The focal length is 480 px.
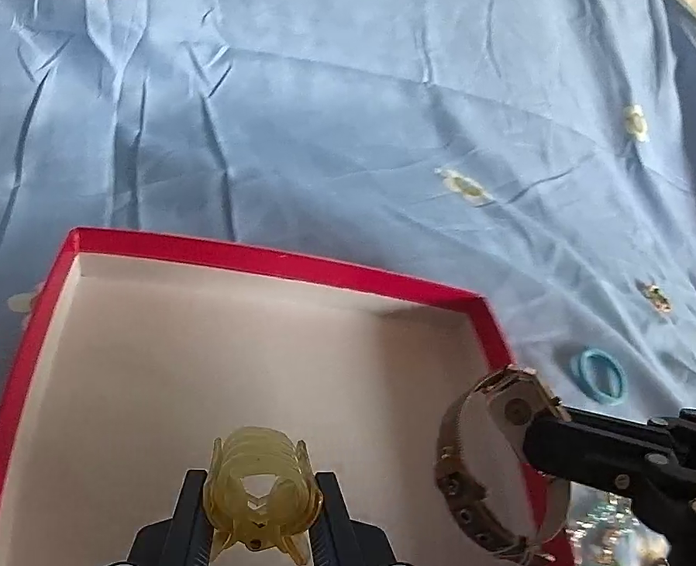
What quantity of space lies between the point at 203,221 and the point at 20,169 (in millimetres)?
135

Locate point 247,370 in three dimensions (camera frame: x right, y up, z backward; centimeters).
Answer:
(-4.2, -3.7, -19.6)

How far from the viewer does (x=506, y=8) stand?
0.44 m

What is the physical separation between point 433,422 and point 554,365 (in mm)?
108

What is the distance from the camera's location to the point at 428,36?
1.352ft

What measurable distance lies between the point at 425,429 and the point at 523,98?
0.39 meters

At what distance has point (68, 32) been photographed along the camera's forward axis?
270mm

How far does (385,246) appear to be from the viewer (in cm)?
27.8

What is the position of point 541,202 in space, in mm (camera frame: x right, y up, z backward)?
(179, 78, -414)

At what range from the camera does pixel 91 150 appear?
11.10 inches

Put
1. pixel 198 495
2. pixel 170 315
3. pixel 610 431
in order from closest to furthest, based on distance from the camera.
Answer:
pixel 198 495
pixel 610 431
pixel 170 315

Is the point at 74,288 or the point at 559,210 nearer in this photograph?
the point at 74,288

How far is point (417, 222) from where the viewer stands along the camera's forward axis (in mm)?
303

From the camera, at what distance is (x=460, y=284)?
27.8 cm

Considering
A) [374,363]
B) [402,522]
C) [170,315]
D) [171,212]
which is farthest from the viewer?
[171,212]

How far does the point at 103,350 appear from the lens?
0.578 feet

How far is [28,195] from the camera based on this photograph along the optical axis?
0.25 metres

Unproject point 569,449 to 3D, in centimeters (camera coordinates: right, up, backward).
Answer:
(7.4, -5.0, -13.8)

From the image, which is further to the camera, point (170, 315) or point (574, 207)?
point (574, 207)

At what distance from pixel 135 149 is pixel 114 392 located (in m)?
0.19

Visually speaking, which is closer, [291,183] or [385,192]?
[291,183]

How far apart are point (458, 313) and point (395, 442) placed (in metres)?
0.09

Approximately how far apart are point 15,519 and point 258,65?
1.140 ft
